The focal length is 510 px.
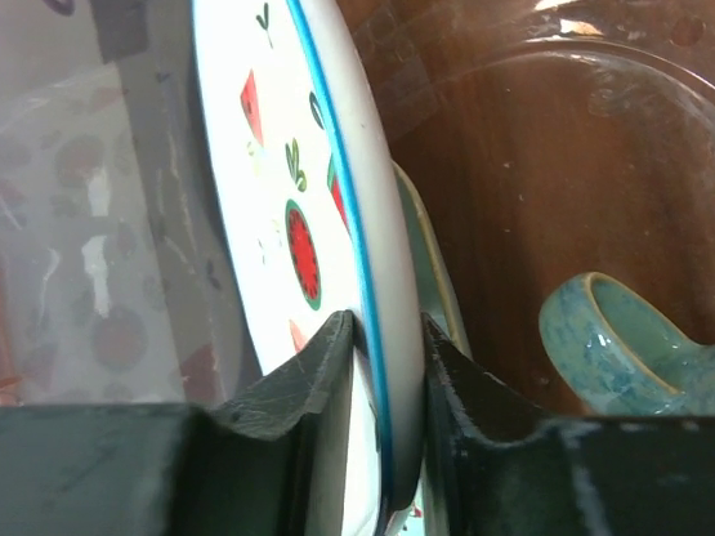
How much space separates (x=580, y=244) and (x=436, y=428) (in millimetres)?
123

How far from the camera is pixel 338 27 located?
0.361 ft

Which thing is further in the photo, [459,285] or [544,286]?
[459,285]

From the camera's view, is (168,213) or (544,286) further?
(168,213)

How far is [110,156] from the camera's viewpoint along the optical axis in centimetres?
39.6

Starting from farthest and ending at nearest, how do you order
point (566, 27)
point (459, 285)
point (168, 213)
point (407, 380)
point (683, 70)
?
point (168, 213), point (459, 285), point (566, 27), point (683, 70), point (407, 380)

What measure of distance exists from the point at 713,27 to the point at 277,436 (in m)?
0.179

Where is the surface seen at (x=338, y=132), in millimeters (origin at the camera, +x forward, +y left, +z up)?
(106, 4, 28)

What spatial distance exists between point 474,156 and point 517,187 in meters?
0.023

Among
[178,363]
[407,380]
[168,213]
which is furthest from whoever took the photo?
[178,363]

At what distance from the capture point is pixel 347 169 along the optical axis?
4.14 inches

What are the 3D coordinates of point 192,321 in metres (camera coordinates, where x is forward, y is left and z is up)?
(0.360, 0.114, -0.037)

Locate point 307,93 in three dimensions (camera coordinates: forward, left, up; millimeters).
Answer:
(162, 16, 56)

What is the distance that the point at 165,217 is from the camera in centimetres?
35.9

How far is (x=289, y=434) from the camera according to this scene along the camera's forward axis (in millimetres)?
63

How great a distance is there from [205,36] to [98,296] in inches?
11.60

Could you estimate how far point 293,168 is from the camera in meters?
0.193

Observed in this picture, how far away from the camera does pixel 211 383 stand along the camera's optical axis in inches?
14.02

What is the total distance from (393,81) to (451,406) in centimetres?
18.3

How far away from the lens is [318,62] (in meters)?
0.107

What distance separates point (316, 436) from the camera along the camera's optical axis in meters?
0.082

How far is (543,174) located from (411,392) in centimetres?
12.2

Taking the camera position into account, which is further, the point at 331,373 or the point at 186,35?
the point at 186,35
